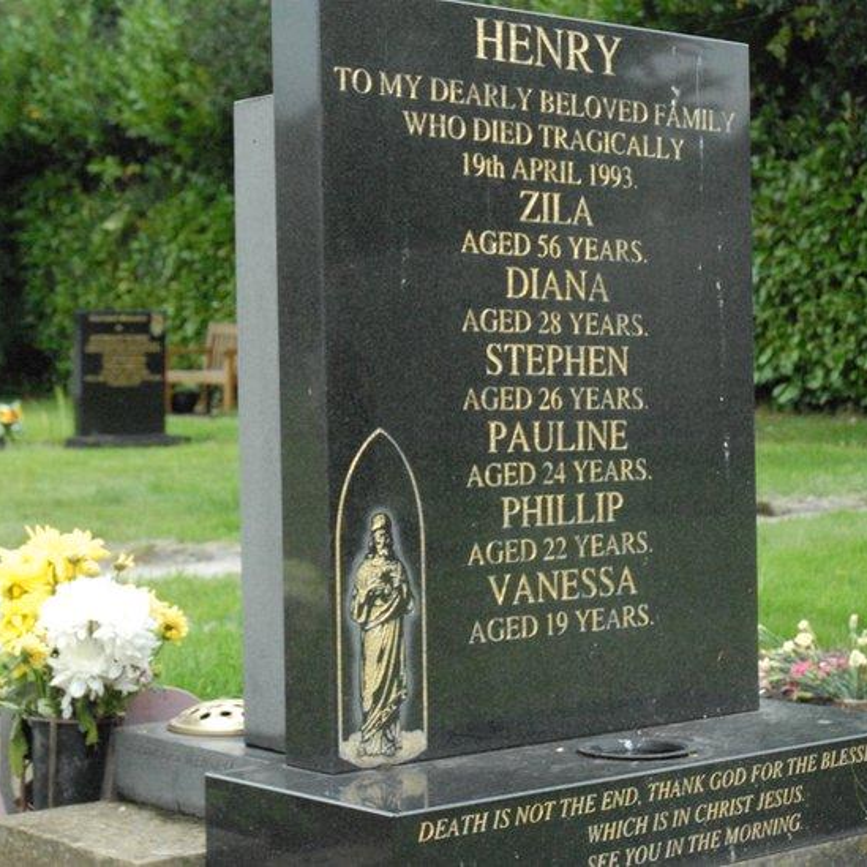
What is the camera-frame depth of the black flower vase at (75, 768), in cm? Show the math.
Edge pixels: (67, 720), (67, 805)
Real span across the line of sight ≈ 21.5 cm
Span in pixels = 805 - 720 = 85 px
Focal length ≈ 1940 px
Distance = focal length × real span / span in pixels = 1940 × 21.5 / 85 = 490.7 cm
